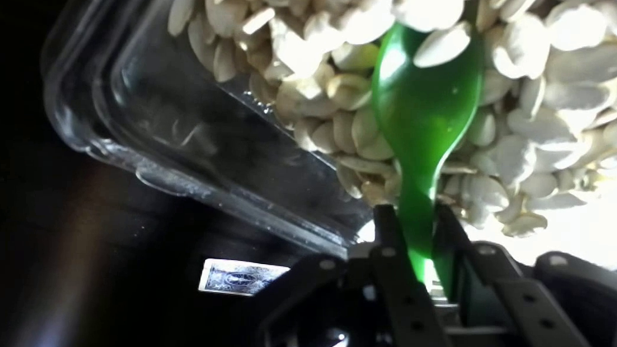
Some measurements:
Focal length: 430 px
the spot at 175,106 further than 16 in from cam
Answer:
No
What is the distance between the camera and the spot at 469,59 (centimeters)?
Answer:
Roughly 12.2 cm
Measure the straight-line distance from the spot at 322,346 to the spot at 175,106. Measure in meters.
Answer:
Roughly 0.131 m
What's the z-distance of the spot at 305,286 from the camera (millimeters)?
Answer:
Roughly 109 mm
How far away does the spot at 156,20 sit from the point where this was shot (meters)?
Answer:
Roughly 0.167 m
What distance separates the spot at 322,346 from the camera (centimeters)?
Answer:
Roughly 11.9 cm
